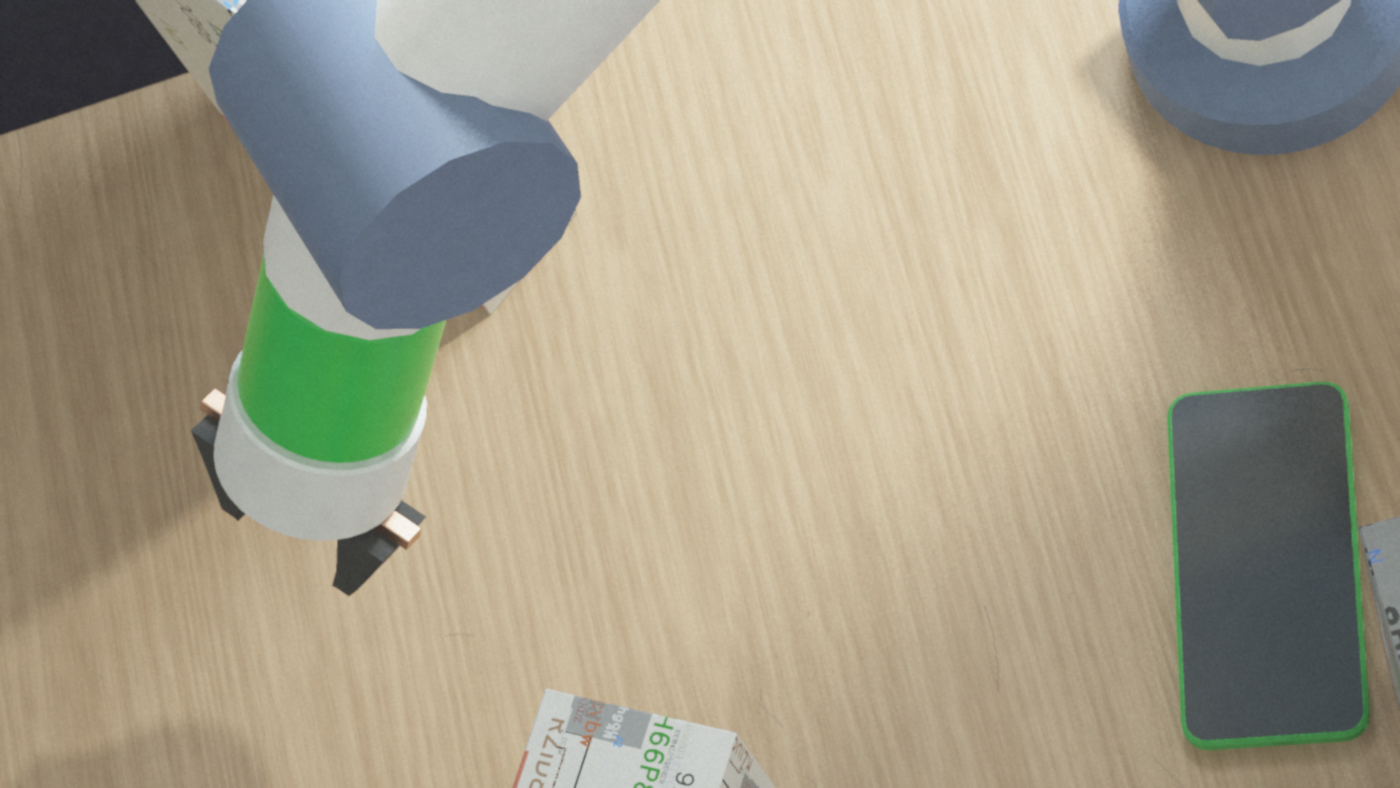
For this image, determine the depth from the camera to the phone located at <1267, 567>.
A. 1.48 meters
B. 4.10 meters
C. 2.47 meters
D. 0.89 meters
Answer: A.
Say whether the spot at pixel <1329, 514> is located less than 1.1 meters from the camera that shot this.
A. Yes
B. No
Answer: B.
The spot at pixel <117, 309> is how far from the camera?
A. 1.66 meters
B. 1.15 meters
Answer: A.
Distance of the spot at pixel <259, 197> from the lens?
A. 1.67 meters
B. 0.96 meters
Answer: A.
